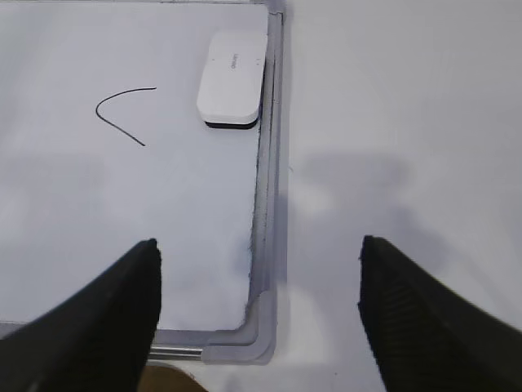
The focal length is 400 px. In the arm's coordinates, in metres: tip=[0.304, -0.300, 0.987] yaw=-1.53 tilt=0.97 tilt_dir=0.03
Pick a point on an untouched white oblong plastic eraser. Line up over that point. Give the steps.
Untouched white oblong plastic eraser: pixel (229, 95)
Going straight down, the gripper lands at: (251, 359)
Error right in the picture ≈ -0.020 m
Error up in the picture ≈ 0.236 m
Picture right, in the arm's axes = (cos(yaw), sin(yaw)) = (cos(-1.53), sin(-1.53)) = (0.041, -0.999)
Picture up, in the arm's axes = (-sin(yaw), cos(yaw)) = (0.999, 0.041)
Move = error right × picture right + error up × picture up = -0.020 × (0.041, -0.999) + 0.236 × (0.999, 0.041) = (0.235, 0.030) m
Goal = tip + move = (0.304, -0.300) + (0.235, 0.030) = (0.539, -0.270) m
Distance to move = √(0.235² + 0.030²) = 0.237 m
Lined up to begin with (within 0.02 m)? 0.237 ≥ 0.02, so no
